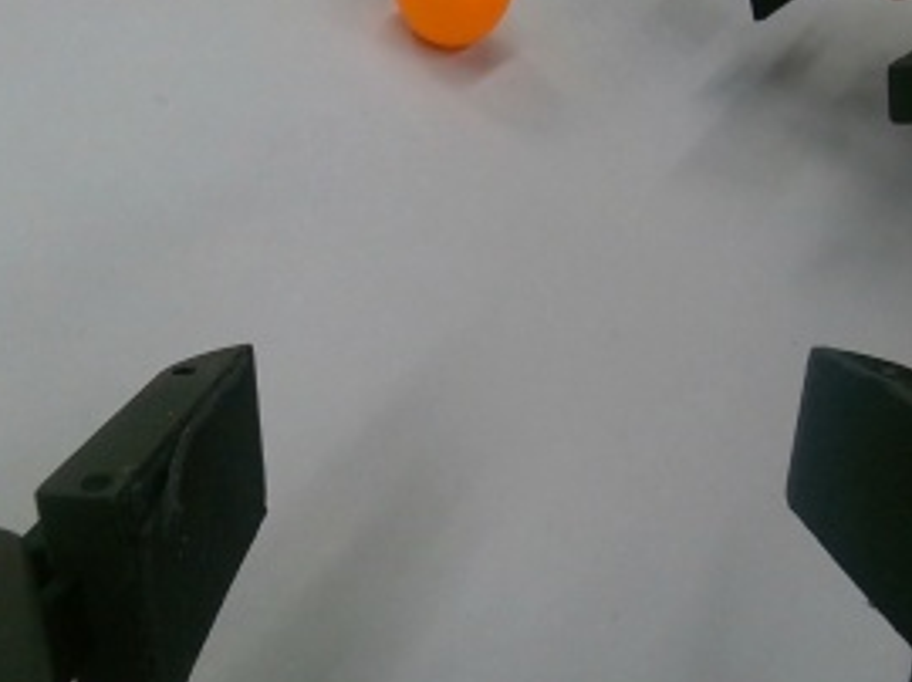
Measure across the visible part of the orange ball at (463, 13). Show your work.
Physical size ≈ 3.4 cm
Endpoints: (403, 13), (504, 13)
Apparent size = 504 - 403 = 101 px
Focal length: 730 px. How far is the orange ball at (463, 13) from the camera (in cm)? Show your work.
Distance from the camera = focal length * physical size / apparent size = 730 * 3.4 / 101 = 24.6 cm
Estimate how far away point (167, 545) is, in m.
0.073
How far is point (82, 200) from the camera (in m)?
0.183
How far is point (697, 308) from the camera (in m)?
0.221
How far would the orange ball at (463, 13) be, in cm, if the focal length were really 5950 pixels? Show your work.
Distance from the camera = focal length * physical size / apparent size = 5950 * 3.4 / 101 = 200.3 cm
